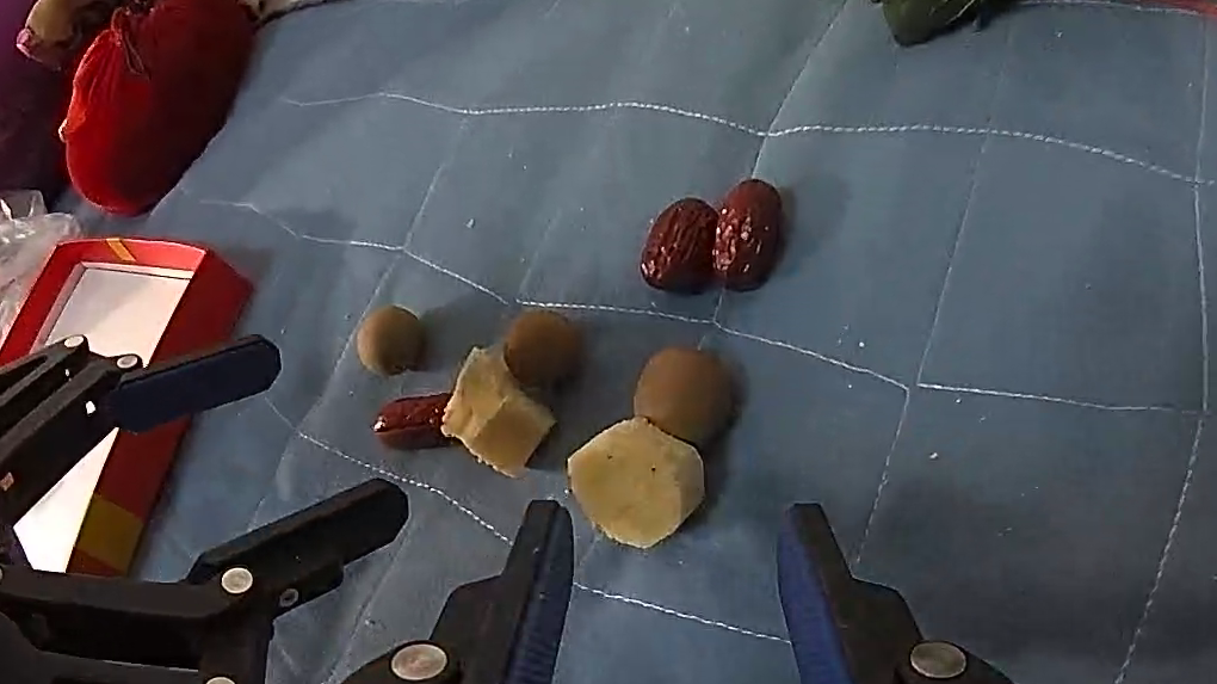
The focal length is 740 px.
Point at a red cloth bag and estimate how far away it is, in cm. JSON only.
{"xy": [153, 92], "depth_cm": 34.7}
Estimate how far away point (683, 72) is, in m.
0.241
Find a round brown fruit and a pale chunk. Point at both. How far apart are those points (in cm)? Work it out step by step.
Round brown fruit: pixel (683, 394), depth ≈ 17.0 cm
Pale chunk: pixel (636, 480), depth ≈ 16.1 cm
Offset in the image plane ≈ 2.1 cm
Depth offset = 17.0 - 16.1 = 0.9 cm
Straight-line distance = √(offset in the image plane² + depth offset²) = √(2.1² + 0.9²) = 2.3 cm
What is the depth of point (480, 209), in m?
0.248
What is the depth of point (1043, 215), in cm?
16.4
